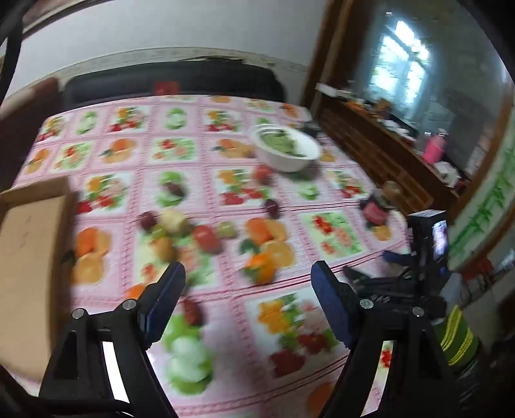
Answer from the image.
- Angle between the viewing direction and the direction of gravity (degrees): 45
